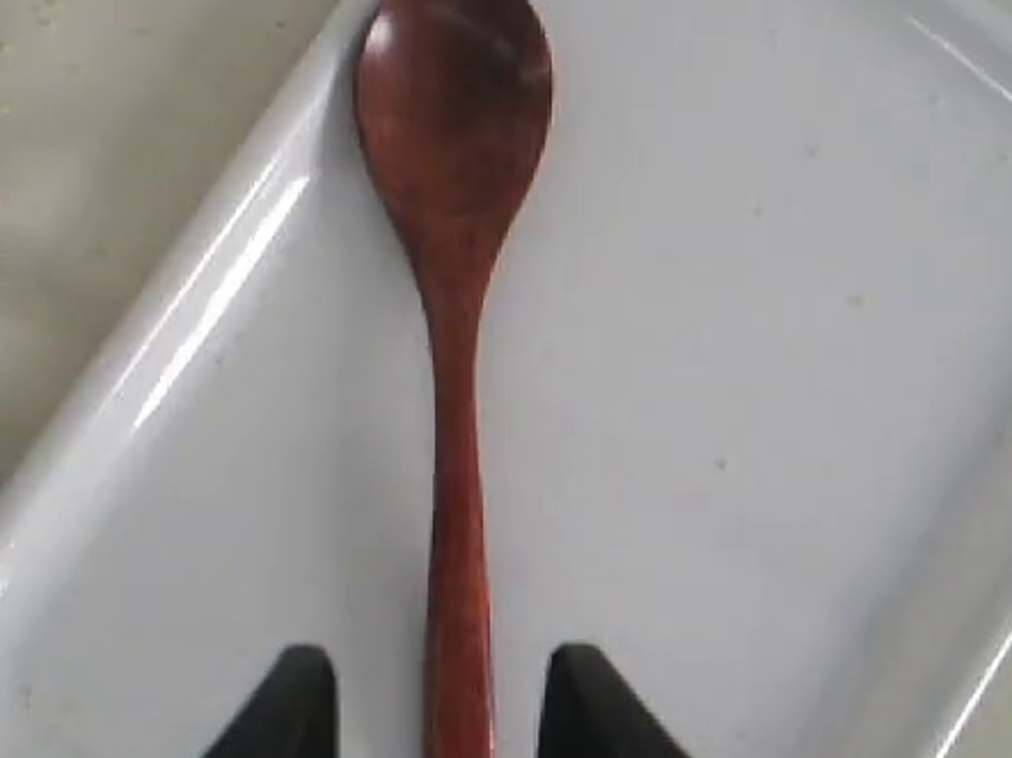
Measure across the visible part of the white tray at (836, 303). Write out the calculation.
Actual span ≈ 19.4 cm
Edge pixels: (199, 214), (950, 733)
Span in the image = √((950 - 199)² + (733 - 214)²) = 913 px
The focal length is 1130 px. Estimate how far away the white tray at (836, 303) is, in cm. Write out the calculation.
Distance = focal length · actual span / span in the image = 1130 · 19.4 / 913 = 24.0 cm
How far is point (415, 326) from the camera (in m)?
0.242
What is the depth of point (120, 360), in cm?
22.9
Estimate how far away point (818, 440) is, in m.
0.251
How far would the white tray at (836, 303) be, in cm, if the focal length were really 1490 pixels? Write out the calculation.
Distance = focal length · actual span / span in the image = 1490 · 19.4 / 913 = 31.7 cm
